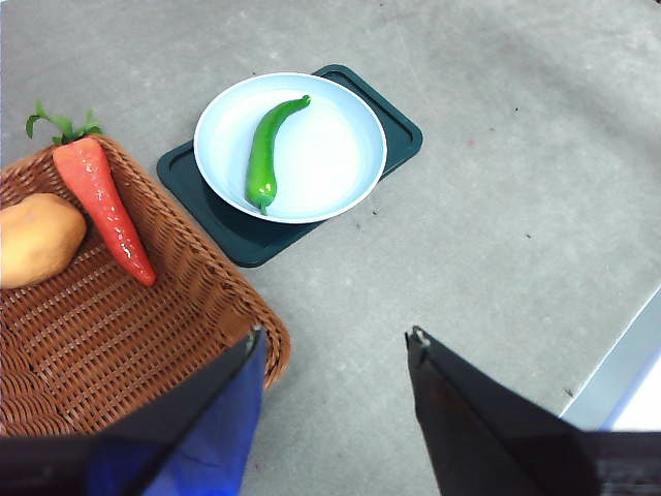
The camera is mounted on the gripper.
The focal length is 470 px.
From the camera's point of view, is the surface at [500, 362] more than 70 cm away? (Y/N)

N.

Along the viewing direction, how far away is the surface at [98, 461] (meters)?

0.055

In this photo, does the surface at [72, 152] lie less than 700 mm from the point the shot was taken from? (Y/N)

Y.

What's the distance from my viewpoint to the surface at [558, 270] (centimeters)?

48.4

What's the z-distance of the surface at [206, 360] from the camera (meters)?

0.391

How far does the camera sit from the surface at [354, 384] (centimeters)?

40.8

